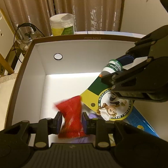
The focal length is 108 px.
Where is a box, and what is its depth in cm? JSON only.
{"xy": [39, 57], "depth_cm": 23.2}
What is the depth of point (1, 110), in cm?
54.8
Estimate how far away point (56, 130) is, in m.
0.101
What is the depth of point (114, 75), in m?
0.155
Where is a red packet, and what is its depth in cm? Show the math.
Position in the image: (72, 119)
Endpoints: (67, 99), (72, 138)
Apparent size = √((72 − 67)² + (138 − 99)²) = 39 px
True size ≈ 5.4 cm
Depth = focal length × true size / apparent size = 108 × 5.4 / 39 = 15.0 cm
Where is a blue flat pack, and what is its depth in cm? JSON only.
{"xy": [140, 120], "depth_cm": 17.4}
